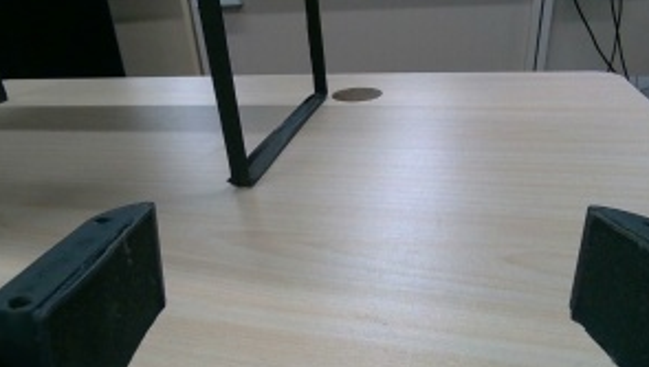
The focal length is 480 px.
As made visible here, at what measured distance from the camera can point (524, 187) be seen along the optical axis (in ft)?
0.87

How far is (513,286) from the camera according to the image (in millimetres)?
187

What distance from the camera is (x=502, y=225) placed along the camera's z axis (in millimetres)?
229

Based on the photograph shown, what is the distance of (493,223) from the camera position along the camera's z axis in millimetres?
231

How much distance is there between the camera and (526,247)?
21.2cm
